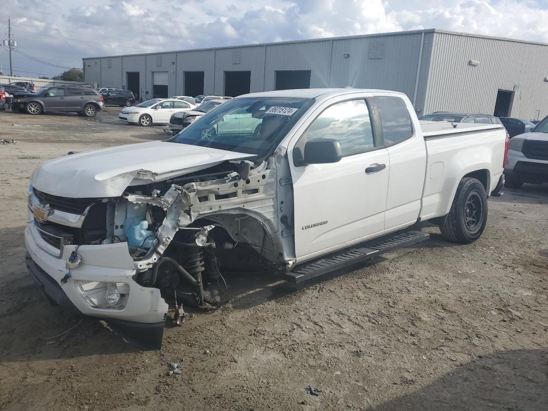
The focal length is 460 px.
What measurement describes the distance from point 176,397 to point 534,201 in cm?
899

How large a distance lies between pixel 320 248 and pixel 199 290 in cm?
118

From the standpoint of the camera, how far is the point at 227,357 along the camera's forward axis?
3.38m

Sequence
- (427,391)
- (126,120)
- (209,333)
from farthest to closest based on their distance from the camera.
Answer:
(126,120) > (209,333) > (427,391)

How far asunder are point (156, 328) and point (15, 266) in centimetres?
236

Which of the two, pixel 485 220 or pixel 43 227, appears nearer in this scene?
pixel 43 227

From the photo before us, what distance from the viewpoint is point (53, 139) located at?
16125mm

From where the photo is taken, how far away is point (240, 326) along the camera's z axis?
3822 millimetres

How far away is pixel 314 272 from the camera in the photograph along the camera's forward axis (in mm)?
4125

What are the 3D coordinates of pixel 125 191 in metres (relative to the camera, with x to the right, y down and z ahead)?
(-1.03, -0.10, 3.16)

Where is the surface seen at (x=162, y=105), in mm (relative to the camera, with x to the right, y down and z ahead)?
(-6207, -5540, 25453)

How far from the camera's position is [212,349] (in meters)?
3.47

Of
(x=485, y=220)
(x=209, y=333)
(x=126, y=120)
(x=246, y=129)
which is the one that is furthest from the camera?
(x=126, y=120)

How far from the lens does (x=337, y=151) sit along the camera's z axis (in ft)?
12.4

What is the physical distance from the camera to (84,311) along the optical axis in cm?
312

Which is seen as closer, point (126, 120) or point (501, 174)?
point (501, 174)

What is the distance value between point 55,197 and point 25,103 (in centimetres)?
2602

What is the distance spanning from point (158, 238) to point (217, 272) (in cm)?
90

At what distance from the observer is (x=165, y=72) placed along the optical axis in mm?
45312

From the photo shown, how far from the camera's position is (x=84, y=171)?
3225mm

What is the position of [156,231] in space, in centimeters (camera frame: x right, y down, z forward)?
(-83, 18, 321)

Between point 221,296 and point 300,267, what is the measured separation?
0.77 metres

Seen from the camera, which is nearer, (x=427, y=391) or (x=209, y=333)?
(x=427, y=391)
